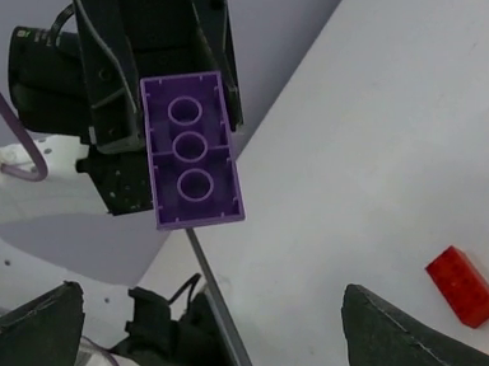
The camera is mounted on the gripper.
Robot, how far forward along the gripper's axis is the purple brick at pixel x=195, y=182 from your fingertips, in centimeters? 5.3 cm more.
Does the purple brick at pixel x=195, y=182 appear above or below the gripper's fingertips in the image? In the image, the purple brick at pixel x=195, y=182 is above the gripper's fingertips.
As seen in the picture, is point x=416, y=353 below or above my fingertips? In the picture, point x=416, y=353 is below the fingertips.
